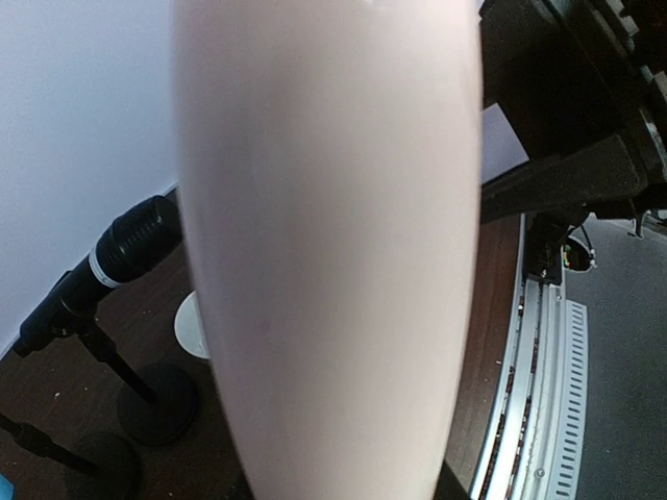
1. Measured from the camera, is pixel 401,299 farther than pixel 543,54?
no
2. Looking at this photo, what's the depth of pixel 282,307?
about 4.4 cm
3. Pixel 401,299 and pixel 492,190: distance?
about 6.8 cm
4. What's the z-distance of pixel 395,332 from the camera?
about 4.5 cm
5. is the camera less than 20 cm away from pixel 492,190
yes
6. Checking: how far is pixel 484,231 from my camera right now?
about 58.9 cm
7. At what distance from the camera does pixel 459,164 appear?
about 4.1 cm
8. What's the length of the vector from pixel 282,307 to pixel 543,54?
about 10.5 cm
